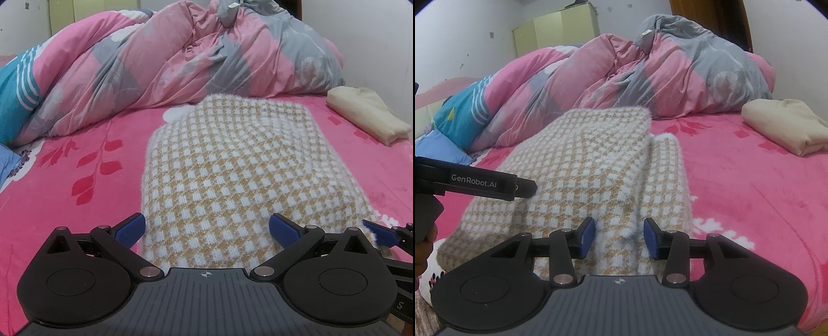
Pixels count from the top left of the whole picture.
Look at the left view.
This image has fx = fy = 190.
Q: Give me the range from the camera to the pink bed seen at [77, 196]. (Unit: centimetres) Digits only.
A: 26.6
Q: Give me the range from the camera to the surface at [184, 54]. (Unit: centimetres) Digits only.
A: 52.2
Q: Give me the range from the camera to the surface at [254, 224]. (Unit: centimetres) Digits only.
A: 13.3
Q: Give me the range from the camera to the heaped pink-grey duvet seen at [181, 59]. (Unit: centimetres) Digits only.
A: 50.9
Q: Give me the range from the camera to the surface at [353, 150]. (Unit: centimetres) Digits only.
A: 31.5
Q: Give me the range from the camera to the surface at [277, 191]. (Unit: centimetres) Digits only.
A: 14.9
